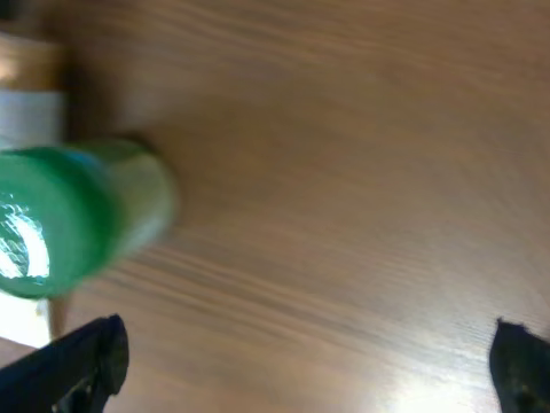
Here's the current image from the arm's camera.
1. Along the viewing direction, how far away is the spot at <173, 67>?
1. 0.474m
2. 0.219m
2. 0.219m
2. Camera-wise, the spot at <89, 165> or the spot at <202, 189>, which is closer?
1. the spot at <89, 165>
2. the spot at <202, 189>
1. the spot at <89, 165>
3. Tell me the distance from the viewpoint to the spot at <308, 288>.
1. 0.235m
2. 0.127m
1. 0.235m
4. From the viewpoint of this shot, is the spot at <360, 249> under 0.5m away?
1. No
2. Yes
2. Yes
5. Now find how far the spot at <360, 249> is from the spot at <89, 165>.
1. 0.273m
2. 0.083m
3. 0.151m
3. 0.151m
6. Give me the depth of the spot at <460, 265>.
1. 0.393m
2. 0.213m
2. 0.213m
